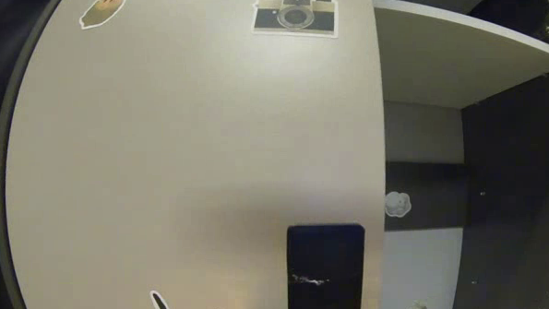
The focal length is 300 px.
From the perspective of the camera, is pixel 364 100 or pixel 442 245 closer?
pixel 364 100

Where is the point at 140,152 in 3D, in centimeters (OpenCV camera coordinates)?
(-7.6, -0.3, 15.6)

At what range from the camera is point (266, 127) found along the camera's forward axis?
15.5 centimetres

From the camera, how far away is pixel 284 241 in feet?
0.476

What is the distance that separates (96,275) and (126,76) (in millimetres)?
140

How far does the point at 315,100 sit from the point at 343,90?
0.057ft

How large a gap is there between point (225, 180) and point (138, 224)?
5.9 cm

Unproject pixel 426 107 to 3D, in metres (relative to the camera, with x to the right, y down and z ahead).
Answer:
(0.259, -0.101, 0.458)

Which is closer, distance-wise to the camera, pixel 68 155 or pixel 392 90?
pixel 68 155

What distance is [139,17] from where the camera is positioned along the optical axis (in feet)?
0.560

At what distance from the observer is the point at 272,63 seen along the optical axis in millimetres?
161

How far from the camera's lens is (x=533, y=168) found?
0.259 m

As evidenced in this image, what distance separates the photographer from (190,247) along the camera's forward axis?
0.482ft

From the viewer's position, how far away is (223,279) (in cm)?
14.4

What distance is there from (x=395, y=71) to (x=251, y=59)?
0.774 feet

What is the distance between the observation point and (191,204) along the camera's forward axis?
0.493ft

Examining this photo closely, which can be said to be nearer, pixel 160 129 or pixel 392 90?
pixel 160 129

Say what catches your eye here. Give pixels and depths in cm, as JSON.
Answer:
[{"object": "shelf", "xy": [447, 51], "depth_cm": 24.8}]
